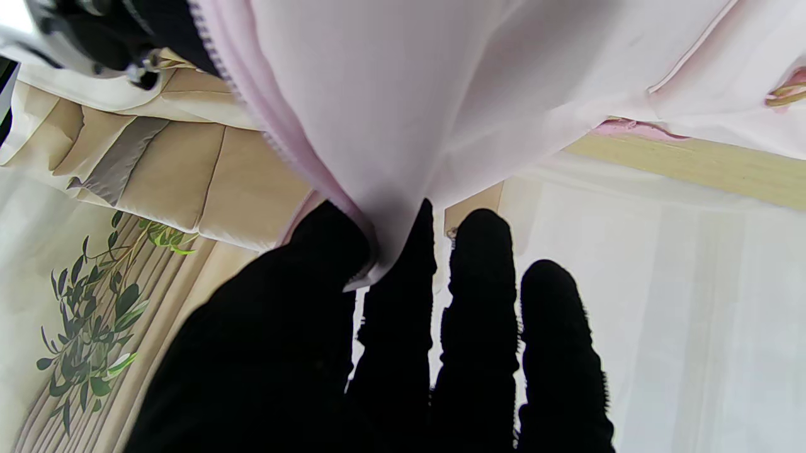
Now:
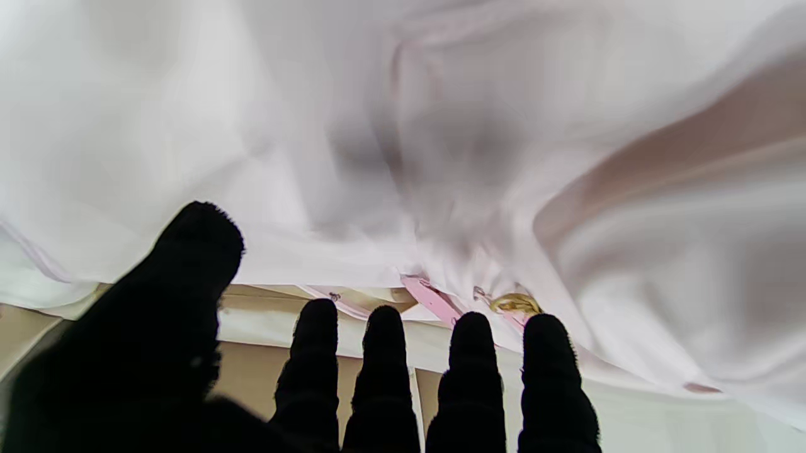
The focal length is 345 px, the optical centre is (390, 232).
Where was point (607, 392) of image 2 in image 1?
[614, 186]
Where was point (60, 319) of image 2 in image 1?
[134, 118]
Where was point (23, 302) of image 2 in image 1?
[101, 106]
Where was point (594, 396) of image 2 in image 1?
[601, 189]
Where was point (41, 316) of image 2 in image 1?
[118, 116]
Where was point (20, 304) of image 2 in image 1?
[99, 108]
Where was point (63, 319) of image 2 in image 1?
[136, 117]
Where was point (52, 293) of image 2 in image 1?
[125, 98]
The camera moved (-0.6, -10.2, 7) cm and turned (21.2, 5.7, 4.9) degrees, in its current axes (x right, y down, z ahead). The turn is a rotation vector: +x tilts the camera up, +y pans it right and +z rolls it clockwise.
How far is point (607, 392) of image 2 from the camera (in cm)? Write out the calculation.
In image 1: (614, 186)
Lens distortion: small
Without the rotation = (614, 186) rotated by (-21.2, -5.7, -4.9) degrees = (571, 297)
Parallax in y = 297 - 392 = -95 px
Pixels from centre = 297 - 232 = 65 px
Depth = (focal length * move down - pixels from centre * move ahead) / parallax = (345 * (-10.2) - 65 * 7) / (-95) = (-3519 - 455) / (-95) = -3974 / (-95) = 41.8 cm
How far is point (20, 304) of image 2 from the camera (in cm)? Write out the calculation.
In image 1: (99, 108)
Lens distortion: too large to triangulate
Estimated depth ≈ 74.3 cm
